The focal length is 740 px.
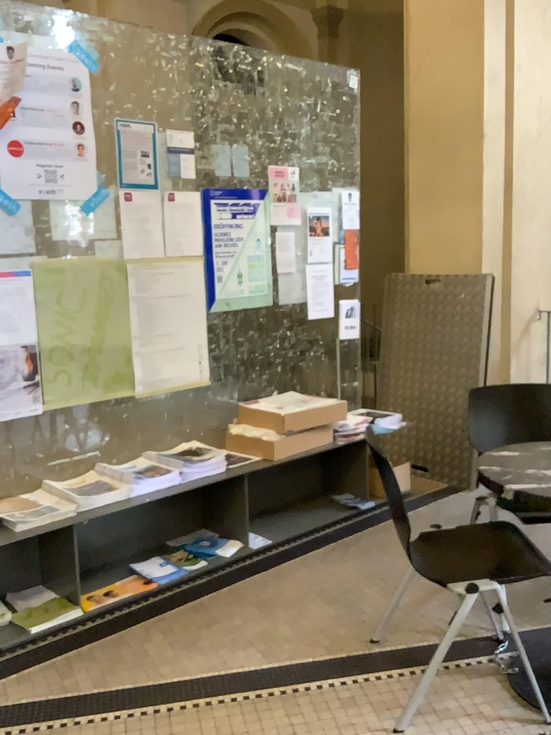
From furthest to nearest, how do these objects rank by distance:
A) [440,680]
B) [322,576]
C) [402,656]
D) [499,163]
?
[499,163], [322,576], [402,656], [440,680]

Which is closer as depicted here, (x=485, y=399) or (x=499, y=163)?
(x=485, y=399)

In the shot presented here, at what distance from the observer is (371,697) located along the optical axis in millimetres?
2363

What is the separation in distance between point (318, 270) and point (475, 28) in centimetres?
164

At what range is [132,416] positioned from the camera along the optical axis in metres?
3.42

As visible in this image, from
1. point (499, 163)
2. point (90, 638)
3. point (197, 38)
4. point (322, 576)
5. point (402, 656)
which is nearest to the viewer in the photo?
point (402, 656)

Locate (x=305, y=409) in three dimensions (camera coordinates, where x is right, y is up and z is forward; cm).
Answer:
(15, -21, 374)

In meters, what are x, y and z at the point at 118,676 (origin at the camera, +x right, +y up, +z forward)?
(-0.53, -1.03, 2.51)

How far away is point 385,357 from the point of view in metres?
4.83

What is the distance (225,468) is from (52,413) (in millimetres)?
798

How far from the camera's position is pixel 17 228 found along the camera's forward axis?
2946 mm

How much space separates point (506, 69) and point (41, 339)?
9.93 feet

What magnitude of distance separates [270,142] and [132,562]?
7.11 ft

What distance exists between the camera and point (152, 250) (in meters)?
3.36

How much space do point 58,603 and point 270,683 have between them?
3.22 feet

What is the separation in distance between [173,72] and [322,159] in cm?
102

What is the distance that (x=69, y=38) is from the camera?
3007 millimetres

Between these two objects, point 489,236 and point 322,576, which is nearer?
point 322,576

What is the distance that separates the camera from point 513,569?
2.19 meters

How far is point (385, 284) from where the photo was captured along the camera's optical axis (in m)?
4.80

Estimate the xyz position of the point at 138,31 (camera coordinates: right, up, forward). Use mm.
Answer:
(-601, 1478, 3245)

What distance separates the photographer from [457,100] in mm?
4266

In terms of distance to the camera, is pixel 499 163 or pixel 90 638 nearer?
pixel 90 638
